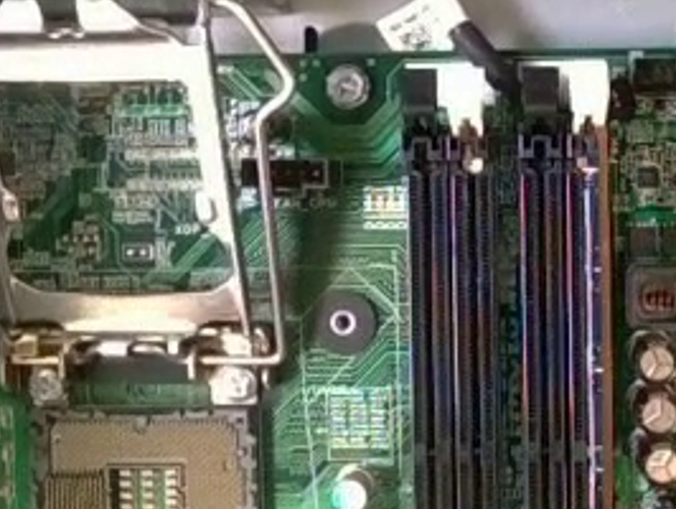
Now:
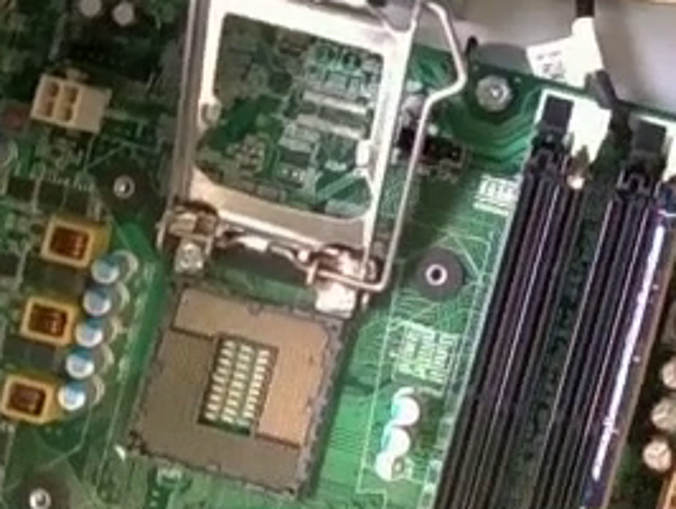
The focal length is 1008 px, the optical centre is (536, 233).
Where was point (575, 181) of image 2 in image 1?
[473, 165]
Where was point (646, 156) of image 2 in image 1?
[544, 109]
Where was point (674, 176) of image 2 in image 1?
[585, 124]
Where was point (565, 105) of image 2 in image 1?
[427, 76]
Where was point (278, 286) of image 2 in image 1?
[162, 390]
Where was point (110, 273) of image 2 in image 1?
out of view
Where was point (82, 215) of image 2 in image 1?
out of view
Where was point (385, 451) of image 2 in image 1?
out of view
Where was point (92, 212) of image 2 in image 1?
out of view
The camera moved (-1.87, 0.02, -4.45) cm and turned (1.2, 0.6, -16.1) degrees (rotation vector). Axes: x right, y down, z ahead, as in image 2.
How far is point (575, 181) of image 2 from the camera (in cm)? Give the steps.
Match in image 1: (473, 165)
Lens distortion: small
Corrected for the turn = (473, 165) rotated by (-1.2, -0.6, 16.1) degrees = (481, 170)
Disparity in x = 481 - 575 = -94 px
Pixels from centre = 481 - 536 = -55 px
Depth = (focal length * move right - pixels from centre * move ahead) / disparity = (1008 * (-1.87) - (-55) * (-4.45)) / (-94) = (-1884.96 - 244.75) / (-94) = -2129.71 / (-94) = 22.7 cm
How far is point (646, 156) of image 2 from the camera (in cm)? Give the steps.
Match in image 1: (544, 109)
Lens distortion: small
Corrected for the turn = (544, 109) rotated by (-1.2, -0.6, 16.1) degrees = (565, 136)
Disparity in x = 565 - 646 = -81 px
Pixels from centre = 565 - 536 = 29 px
Depth = (focal length * move right - pixels from centre * move ahead) / disparity = (1008 * (-1.87) - 29 * (-4.45)) / (-81) = (-1884.96 - (-129.05)) / (-81) = -1755.91 / (-81) = 21.7 cm
